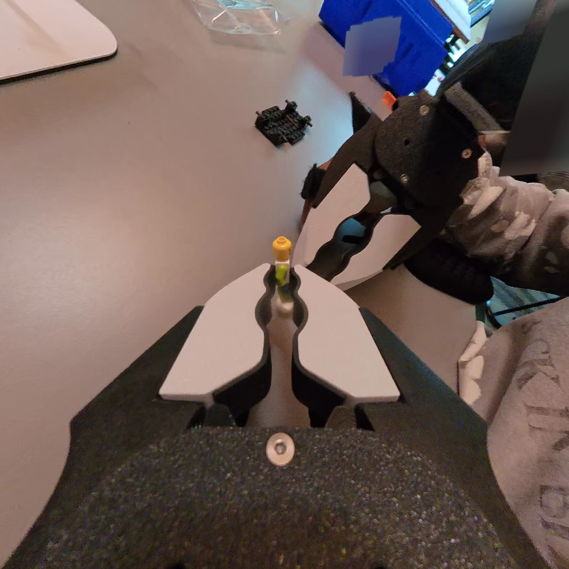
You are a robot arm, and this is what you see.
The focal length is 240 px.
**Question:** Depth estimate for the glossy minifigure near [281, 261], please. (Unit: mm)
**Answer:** 129

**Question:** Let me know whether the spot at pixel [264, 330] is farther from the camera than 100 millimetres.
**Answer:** no

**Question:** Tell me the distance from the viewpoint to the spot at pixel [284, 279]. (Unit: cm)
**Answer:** 13.3

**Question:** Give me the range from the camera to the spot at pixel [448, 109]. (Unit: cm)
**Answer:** 15.4

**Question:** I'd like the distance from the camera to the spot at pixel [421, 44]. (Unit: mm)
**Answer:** 491

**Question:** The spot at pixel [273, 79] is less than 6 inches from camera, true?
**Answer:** no

